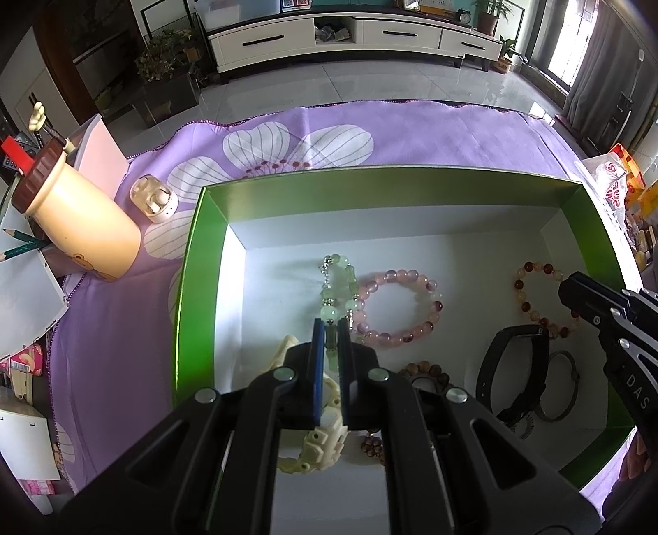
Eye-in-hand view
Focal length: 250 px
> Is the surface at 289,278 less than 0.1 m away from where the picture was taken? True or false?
False.
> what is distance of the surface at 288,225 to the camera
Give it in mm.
Maybe 158 mm.
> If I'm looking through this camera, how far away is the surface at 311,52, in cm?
112.0 cm from the camera.
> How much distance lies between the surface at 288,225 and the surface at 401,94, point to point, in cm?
It's about 127.1 cm.
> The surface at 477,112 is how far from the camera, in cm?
The surface at 477,112 sits about 26.8 cm away.
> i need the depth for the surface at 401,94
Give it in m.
I'd say 1.043 m.
